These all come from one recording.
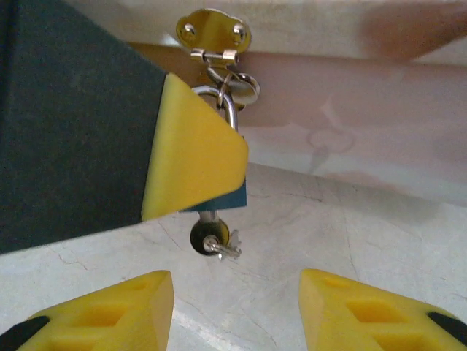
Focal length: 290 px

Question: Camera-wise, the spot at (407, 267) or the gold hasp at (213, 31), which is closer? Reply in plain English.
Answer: In the comparison between the spot at (407, 267) and the gold hasp at (213, 31), the closer to the camera is the gold hasp at (213, 31).

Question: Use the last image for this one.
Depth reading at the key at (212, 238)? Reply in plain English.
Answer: From where the picture was taken, the key at (212, 238) is about 3.9 inches away.

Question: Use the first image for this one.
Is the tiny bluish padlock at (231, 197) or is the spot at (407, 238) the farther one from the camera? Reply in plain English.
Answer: Ranking the tiny bluish padlock at (231, 197) and the spot at (407, 238) by depth, the farther comes out as the spot at (407, 238).

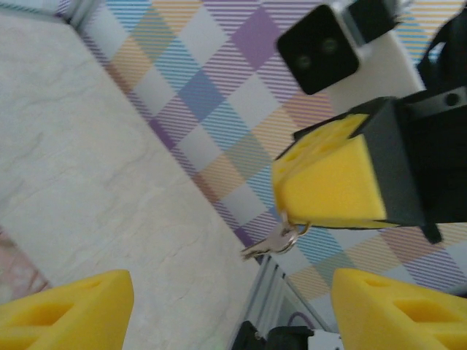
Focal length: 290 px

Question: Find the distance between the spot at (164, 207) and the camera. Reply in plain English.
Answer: The range from the camera to the spot at (164, 207) is 21.7 inches.

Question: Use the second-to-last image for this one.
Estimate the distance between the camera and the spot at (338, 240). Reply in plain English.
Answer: The camera's distance to the spot at (338, 240) comes out to 7.2 inches.

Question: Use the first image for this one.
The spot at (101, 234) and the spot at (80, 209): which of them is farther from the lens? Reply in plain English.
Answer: Of the pair the spot at (101, 234) and the spot at (80, 209), the one farther out is the spot at (101, 234).

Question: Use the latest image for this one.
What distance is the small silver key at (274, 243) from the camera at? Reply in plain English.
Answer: The z-distance from the camera to the small silver key at (274, 243) is 4.4 inches.

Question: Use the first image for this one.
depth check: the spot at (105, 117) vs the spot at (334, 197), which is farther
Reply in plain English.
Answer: Of the two, the spot at (105, 117) and the spot at (334, 197), the farther is the spot at (334, 197).

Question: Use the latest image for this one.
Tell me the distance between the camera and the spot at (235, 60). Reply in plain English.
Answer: The spot at (235, 60) appears at a camera distance of 24.0 inches.

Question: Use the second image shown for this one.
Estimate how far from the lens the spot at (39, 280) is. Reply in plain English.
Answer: The camera is separated from the spot at (39, 280) by 10.3 inches.

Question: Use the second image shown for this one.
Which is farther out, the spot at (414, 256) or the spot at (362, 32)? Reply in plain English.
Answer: Comparing the spot at (414, 256) with the spot at (362, 32), the object at greater depth is the spot at (414, 256).

